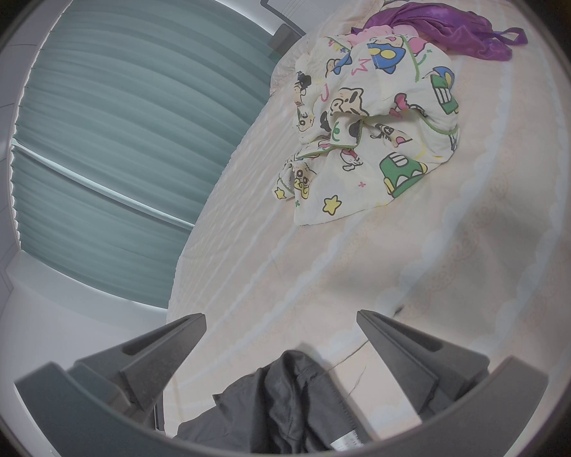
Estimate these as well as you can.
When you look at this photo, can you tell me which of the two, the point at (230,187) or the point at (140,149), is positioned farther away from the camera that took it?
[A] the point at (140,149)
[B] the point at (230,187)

A

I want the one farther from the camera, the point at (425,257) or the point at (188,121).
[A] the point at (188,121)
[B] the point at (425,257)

A

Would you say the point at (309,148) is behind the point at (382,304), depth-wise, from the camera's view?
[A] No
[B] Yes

B

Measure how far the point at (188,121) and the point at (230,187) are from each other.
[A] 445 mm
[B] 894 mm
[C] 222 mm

B

